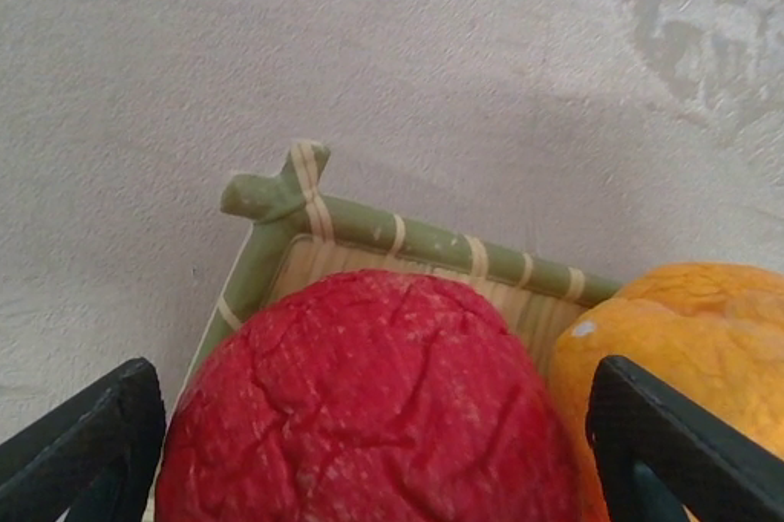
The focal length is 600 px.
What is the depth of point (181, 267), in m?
0.136
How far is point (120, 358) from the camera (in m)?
0.130
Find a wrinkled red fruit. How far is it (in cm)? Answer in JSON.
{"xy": [375, 415], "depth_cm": 7.7}
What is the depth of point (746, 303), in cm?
11.9
